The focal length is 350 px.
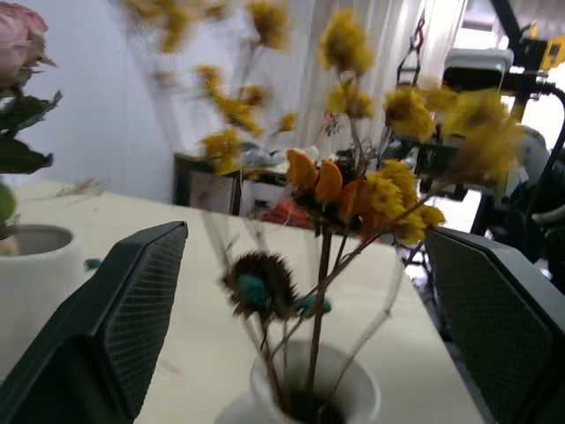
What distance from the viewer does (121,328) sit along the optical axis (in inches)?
2.46

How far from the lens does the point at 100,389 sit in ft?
0.201

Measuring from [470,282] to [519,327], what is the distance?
16 millimetres

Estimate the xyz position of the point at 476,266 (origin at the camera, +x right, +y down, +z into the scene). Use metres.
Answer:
(0.043, 0.012, 0.077)

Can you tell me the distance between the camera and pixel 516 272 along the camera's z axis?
0.225 ft

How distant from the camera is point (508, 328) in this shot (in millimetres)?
66

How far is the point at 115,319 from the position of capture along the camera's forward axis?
0.199ft

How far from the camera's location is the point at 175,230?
0.093 meters

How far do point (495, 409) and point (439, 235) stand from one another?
0.137 ft

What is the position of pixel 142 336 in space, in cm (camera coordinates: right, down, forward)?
(-2.8, 2.5, 7.0)

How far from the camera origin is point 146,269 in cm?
7.3

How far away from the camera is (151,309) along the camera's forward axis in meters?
0.075

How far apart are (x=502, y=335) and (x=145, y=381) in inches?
2.87
